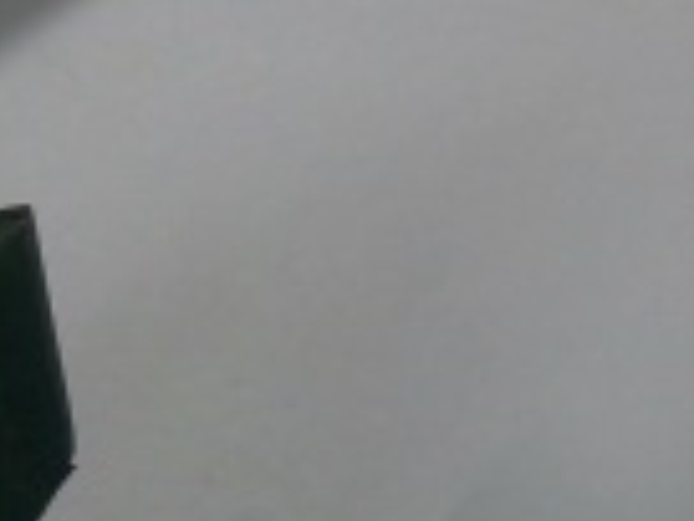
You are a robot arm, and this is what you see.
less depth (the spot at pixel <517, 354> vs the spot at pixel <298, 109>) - The spot at pixel <517, 354>.
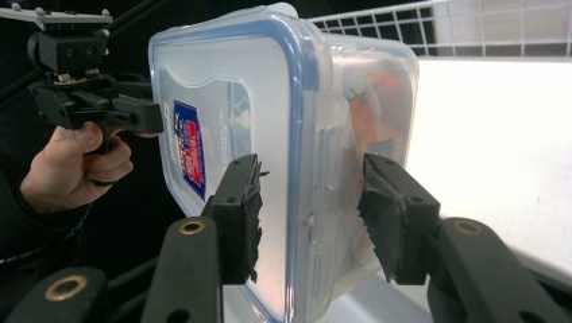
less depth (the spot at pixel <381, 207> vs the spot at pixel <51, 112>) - The spot at pixel <381, 207>.
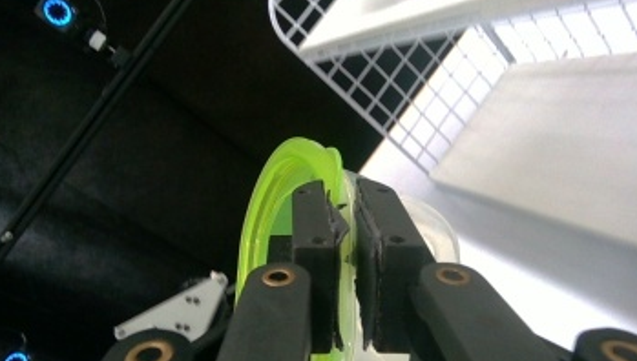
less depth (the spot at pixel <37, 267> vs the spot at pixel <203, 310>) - The spot at pixel <203, 310>.
